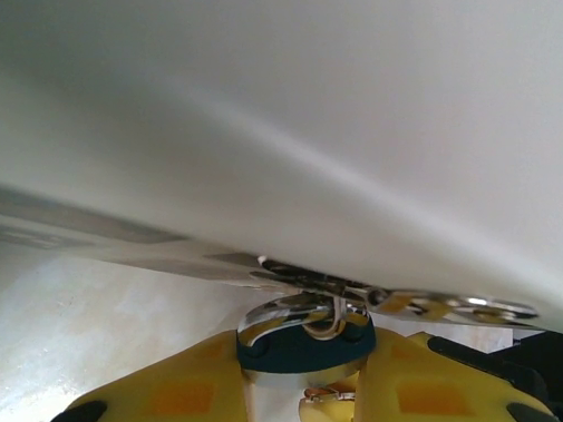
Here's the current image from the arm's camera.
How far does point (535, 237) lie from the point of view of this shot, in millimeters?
64 millimeters or so.
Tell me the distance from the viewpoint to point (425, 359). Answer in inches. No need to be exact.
3 inches or so.
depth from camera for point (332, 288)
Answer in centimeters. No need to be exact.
Roughly 8 centimeters from the viewpoint.
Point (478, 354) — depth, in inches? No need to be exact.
About 5 inches.
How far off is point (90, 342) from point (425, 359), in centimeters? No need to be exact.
Just about 9 centimeters.
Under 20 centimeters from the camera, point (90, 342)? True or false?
True
